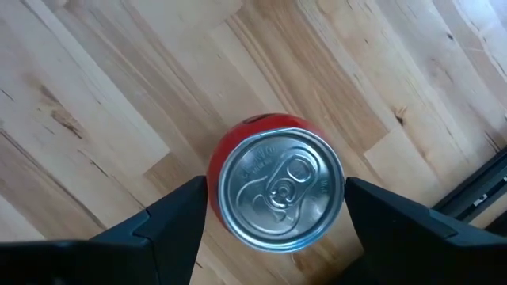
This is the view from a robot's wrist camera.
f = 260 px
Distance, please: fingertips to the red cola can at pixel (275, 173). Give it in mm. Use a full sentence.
The red cola can at pixel (275, 173) lies roughly 7 mm from the fingertips.

